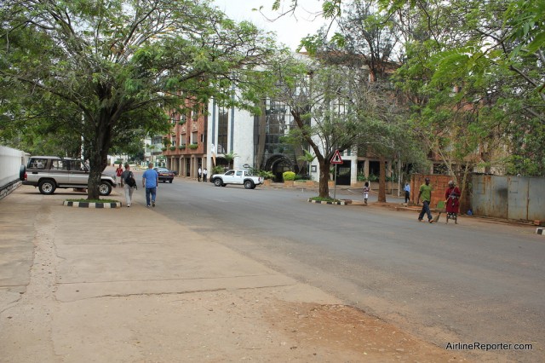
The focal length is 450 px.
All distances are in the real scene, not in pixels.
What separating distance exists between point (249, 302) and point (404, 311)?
74.8 inches

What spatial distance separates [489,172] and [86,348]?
90.5 ft

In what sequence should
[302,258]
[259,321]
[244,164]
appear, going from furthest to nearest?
1. [244,164]
2. [302,258]
3. [259,321]

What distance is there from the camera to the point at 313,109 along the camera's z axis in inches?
977

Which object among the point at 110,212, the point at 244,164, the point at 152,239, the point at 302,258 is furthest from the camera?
the point at 244,164

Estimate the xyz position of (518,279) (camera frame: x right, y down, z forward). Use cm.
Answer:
(400, 160, 739)

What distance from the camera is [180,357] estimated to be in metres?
3.90

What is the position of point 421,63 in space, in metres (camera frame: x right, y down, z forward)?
(2.65, -2.10, 8.09)

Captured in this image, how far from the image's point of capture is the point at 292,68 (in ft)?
54.1

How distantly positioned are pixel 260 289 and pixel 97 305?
6.92ft

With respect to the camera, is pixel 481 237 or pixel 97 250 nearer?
pixel 97 250

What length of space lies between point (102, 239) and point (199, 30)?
30.0ft

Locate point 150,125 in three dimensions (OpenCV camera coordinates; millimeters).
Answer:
(-5652, -2580, 21000)

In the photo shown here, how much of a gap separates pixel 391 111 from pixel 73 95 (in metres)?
15.8

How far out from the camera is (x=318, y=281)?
22.4 feet

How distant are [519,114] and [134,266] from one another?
582 inches

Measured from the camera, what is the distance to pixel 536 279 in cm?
743

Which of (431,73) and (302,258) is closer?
(302,258)

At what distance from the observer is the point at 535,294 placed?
21.2 ft

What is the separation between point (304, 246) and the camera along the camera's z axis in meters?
9.91

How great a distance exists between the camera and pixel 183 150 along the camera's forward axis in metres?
64.8

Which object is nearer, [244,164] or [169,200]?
[169,200]

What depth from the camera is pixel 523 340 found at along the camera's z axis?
4.62 metres
